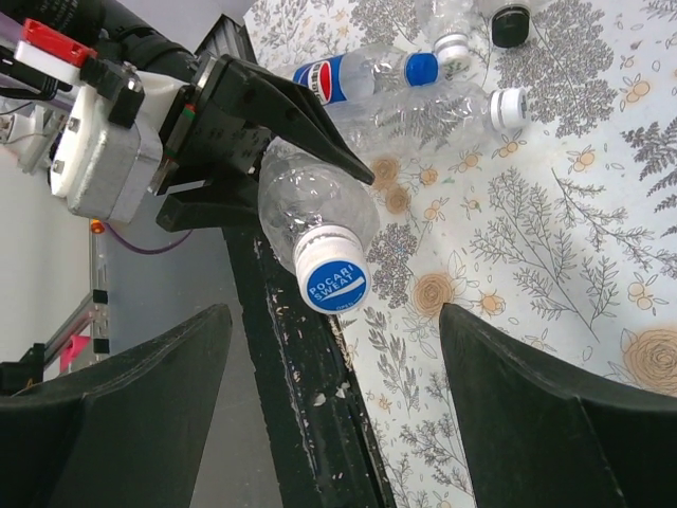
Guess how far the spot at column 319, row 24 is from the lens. The depth is 571 mm.
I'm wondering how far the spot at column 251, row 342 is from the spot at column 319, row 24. approx 439 mm
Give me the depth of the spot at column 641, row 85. Depth: 304 mm.
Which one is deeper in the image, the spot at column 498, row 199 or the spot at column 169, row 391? I'd go with the spot at column 498, row 199.
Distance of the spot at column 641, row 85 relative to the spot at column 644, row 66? I'd say 15 mm.
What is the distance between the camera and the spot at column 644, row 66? 305 mm or so.
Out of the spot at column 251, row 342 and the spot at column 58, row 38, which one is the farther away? The spot at column 251, row 342 lies farther out.
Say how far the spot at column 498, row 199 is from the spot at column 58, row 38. I get 317 mm.
